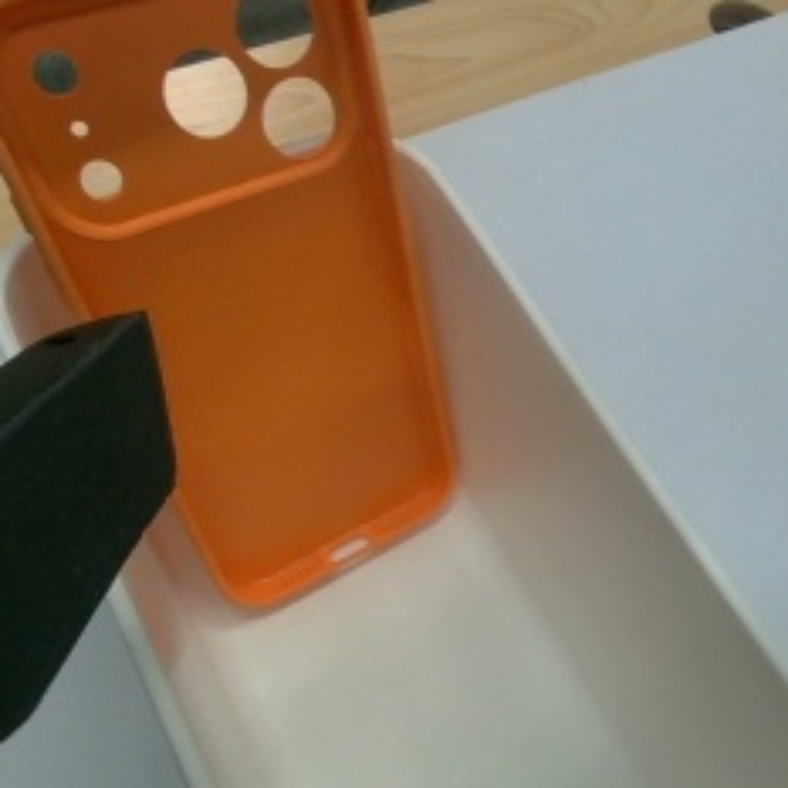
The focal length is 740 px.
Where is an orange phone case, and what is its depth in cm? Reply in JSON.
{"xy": [224, 228], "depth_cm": 15.9}
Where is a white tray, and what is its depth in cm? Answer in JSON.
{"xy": [525, 667], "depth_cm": 21.0}
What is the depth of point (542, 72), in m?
0.372
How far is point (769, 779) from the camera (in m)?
0.147
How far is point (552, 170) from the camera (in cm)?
30.9
